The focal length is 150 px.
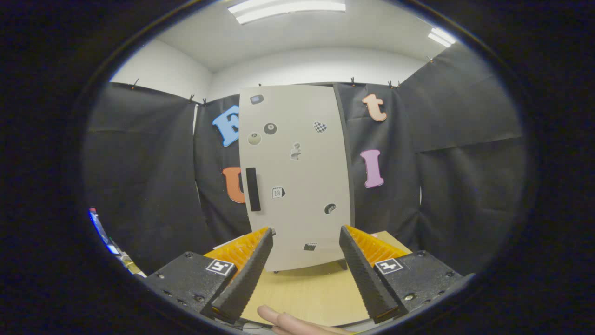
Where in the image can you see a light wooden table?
(306,292)

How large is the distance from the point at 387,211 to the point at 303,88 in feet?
3.74

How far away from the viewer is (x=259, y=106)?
402 mm

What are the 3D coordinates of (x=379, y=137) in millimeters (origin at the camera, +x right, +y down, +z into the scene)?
(591, -274, 1008)

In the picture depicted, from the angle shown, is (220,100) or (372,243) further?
(220,100)

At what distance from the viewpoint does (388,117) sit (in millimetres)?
989

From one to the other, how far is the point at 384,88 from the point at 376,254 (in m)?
1.44

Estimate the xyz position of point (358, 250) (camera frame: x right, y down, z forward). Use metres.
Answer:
(0.045, 0.075, 0.097)

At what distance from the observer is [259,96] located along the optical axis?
0.40 m

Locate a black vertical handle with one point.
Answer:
(253, 189)

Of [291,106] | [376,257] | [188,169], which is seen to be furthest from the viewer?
[188,169]

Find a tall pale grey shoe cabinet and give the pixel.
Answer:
(297,177)

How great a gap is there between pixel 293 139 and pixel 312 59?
1553mm

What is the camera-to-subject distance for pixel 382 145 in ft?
3.29

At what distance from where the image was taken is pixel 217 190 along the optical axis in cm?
96.7

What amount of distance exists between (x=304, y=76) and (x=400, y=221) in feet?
5.89

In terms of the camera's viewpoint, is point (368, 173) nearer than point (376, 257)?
No

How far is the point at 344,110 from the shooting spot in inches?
40.29

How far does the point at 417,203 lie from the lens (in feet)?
3.11

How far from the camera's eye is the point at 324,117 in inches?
16.91
